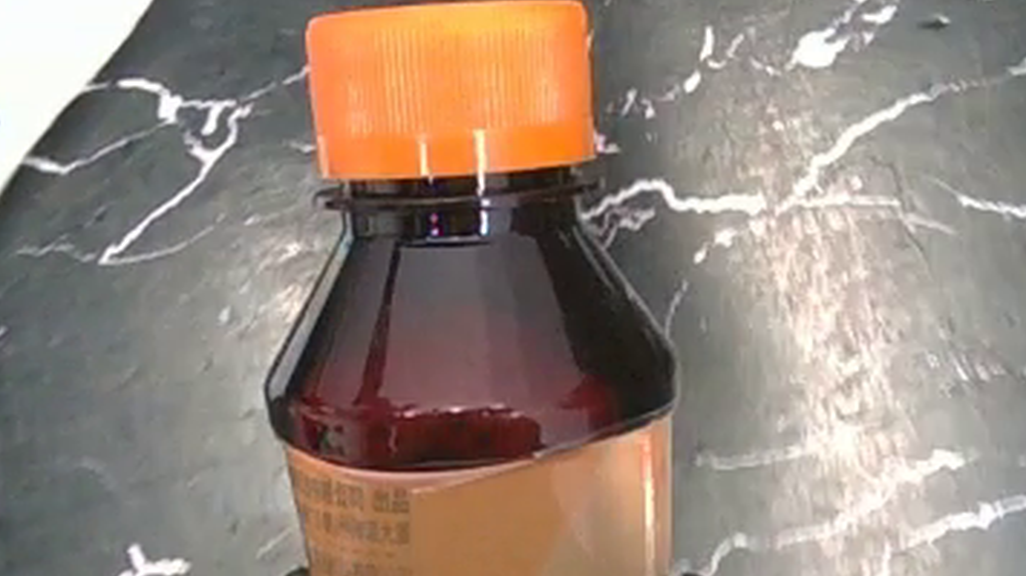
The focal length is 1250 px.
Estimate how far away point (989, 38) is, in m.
0.219
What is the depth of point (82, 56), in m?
0.214
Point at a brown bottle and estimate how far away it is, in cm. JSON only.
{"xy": [474, 393], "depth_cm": 11.6}
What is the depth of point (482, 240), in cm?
11.9
